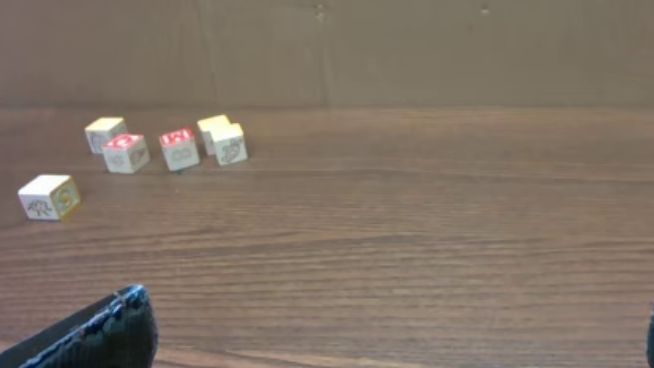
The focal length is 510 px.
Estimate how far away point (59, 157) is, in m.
0.57
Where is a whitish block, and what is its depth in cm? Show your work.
Pixel: (49, 195)
Edge pixels: (49, 176), (49, 218)
Span in the image = 218 - 176 = 42 px
Actual span ≈ 3.8 cm
Distance = focal length * actual span / span in the image = 510 * 3.8 / 42 = 46.1 cm
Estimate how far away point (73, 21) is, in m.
0.65
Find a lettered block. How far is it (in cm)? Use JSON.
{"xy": [176, 139], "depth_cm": 51.9}
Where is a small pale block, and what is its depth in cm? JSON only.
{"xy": [127, 152], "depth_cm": 51.3}
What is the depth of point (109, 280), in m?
0.38
